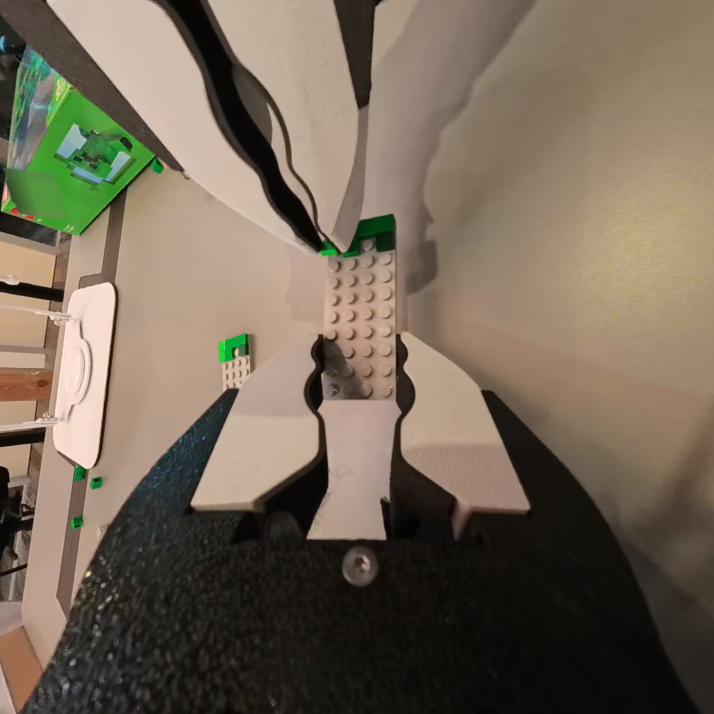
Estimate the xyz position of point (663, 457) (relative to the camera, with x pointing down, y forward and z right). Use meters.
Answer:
(0.034, 0.102, 0.105)

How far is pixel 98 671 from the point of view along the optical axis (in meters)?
0.039

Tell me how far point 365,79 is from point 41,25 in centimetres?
7.9

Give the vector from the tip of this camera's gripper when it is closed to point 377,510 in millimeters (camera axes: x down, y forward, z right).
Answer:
(90, 13, 11)

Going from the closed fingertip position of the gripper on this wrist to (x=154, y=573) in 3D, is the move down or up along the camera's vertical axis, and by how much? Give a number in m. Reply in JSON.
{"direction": "down", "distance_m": 0.046}

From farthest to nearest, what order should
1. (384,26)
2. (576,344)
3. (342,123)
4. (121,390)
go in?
1. (121,390)
2. (384,26)
3. (576,344)
4. (342,123)

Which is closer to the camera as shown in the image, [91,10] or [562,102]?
[91,10]

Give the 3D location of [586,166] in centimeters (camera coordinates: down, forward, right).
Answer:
(-7.7, 12.1, 9.2)

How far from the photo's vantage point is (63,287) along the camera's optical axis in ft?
8.838

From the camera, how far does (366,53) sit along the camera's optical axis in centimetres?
7.3

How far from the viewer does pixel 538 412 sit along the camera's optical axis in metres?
0.123

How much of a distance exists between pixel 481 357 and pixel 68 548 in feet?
1.792

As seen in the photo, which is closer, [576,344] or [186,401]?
[576,344]

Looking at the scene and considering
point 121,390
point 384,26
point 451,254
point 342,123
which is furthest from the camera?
point 121,390

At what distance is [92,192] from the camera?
368 millimetres

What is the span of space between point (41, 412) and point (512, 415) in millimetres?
3992

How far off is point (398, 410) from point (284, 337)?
0.313 feet

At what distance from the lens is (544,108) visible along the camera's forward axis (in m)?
0.130

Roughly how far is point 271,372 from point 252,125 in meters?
0.083

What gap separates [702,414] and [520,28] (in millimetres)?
179

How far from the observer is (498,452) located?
0.243 ft

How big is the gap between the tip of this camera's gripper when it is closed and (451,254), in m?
0.062

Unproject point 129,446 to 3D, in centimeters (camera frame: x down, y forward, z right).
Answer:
(9.4, 31.4, -23.8)

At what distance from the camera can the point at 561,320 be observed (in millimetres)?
121

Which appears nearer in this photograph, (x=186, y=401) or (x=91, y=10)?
(x=91, y=10)

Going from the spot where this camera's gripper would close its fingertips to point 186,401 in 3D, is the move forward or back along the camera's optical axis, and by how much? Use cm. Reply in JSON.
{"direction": "forward", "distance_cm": 12.0}

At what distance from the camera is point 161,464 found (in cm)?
7.0
